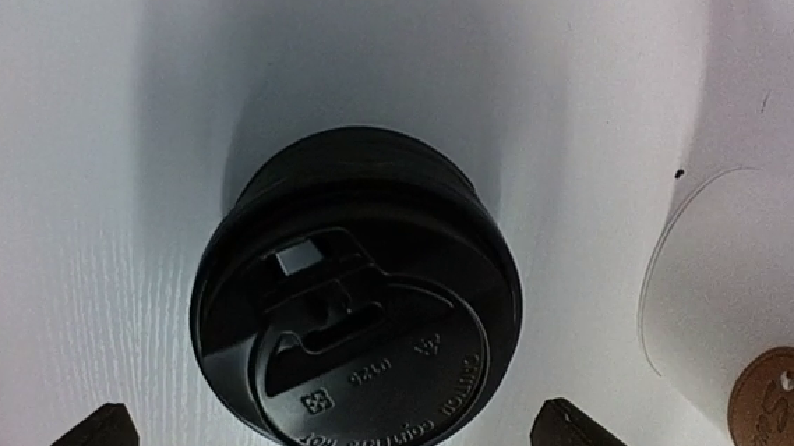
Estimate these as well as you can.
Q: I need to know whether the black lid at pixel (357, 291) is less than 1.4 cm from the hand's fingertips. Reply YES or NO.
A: NO
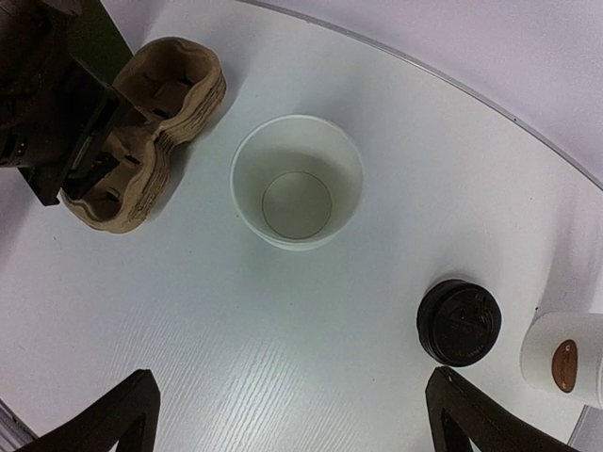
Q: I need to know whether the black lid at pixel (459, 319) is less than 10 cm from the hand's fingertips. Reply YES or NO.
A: NO
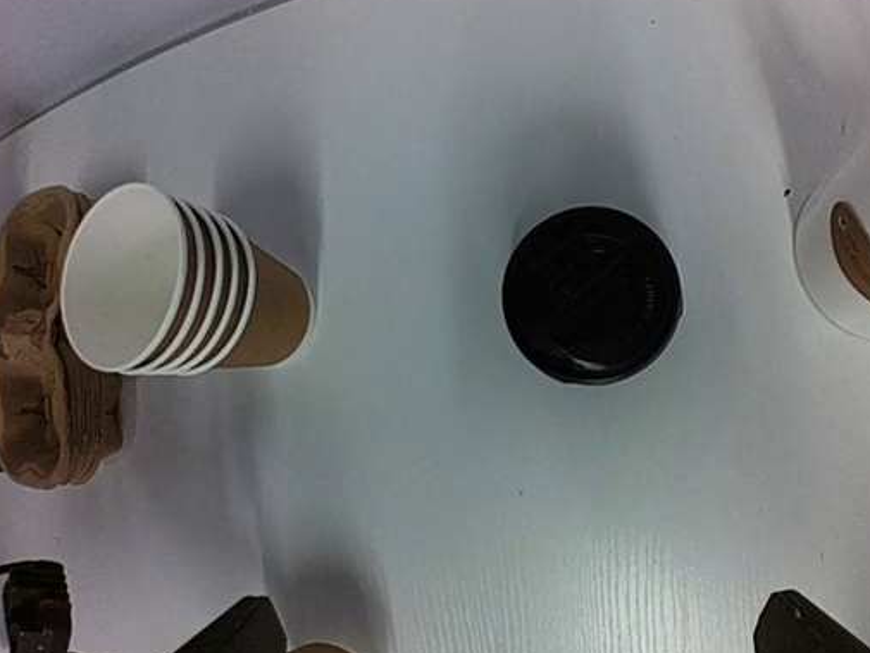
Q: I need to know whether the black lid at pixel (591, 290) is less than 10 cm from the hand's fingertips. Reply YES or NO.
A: NO
